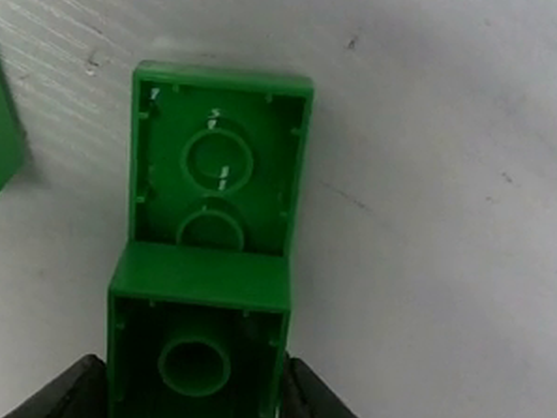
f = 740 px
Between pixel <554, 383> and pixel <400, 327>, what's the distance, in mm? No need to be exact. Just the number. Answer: 39
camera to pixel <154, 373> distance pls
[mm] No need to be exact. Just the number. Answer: 139
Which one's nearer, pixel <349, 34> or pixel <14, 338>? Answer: pixel <349, 34>
